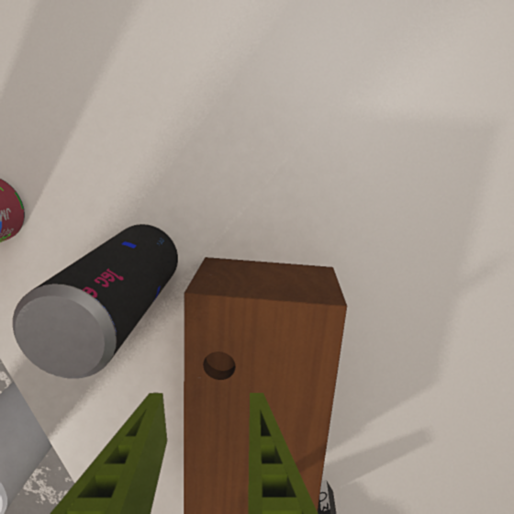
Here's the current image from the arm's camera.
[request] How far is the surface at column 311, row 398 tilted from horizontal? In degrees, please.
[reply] 0
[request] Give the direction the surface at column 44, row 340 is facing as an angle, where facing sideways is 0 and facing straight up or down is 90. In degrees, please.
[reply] 90
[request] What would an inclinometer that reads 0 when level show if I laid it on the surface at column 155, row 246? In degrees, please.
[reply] 90
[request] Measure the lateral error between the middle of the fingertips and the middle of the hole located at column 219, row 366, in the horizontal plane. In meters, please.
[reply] 0.075
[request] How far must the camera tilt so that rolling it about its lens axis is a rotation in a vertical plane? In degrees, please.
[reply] 71
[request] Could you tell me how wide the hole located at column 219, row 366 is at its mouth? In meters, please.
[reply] 0.022
